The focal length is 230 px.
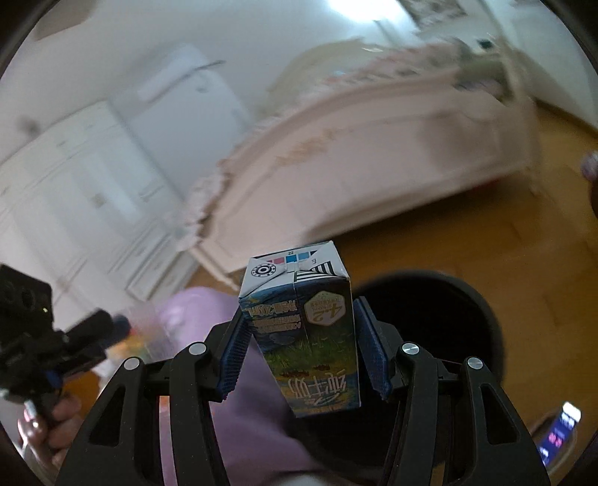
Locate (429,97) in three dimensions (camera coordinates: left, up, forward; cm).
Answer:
(-44.2, 52.6, 57.1)

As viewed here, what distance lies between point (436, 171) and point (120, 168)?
2.98 m

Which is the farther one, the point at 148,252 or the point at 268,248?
the point at 148,252

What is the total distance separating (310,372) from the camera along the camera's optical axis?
117mm

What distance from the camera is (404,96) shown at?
1.972ft

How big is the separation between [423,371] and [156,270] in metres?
2.63

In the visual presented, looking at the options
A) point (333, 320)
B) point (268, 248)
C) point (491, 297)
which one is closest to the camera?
point (333, 320)

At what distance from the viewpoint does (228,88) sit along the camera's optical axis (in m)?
2.50

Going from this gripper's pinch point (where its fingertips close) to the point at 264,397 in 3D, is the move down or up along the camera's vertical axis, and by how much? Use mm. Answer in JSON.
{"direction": "down", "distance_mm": 132}

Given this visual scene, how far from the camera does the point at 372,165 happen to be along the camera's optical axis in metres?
0.82

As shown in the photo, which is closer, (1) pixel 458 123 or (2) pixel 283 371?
(2) pixel 283 371

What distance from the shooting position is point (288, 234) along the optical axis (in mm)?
1171

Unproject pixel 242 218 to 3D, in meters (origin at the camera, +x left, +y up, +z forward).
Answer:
(0.299, 0.165, 1.148)

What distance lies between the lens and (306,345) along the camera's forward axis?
0.364ft

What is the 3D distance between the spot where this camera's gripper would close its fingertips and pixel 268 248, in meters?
1.16

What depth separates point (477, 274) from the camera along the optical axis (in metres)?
0.64

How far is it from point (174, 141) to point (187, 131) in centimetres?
22.0

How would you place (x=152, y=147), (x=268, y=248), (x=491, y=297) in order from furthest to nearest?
(x=152, y=147), (x=268, y=248), (x=491, y=297)

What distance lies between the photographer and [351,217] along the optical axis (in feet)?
3.32

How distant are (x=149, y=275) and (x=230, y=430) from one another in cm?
245.5

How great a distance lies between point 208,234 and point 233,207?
0.927 feet

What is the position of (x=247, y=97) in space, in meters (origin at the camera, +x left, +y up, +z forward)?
(0.711, 2.050, 2.559)

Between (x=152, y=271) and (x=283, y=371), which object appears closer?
(x=283, y=371)

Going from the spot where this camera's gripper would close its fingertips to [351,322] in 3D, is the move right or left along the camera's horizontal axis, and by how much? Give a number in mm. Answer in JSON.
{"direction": "right", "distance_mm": 23}

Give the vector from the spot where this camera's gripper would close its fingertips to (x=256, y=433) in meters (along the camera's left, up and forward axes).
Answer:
(0.045, -0.143, 0.042)

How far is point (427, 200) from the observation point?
853 millimetres

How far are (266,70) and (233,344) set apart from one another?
3185 millimetres
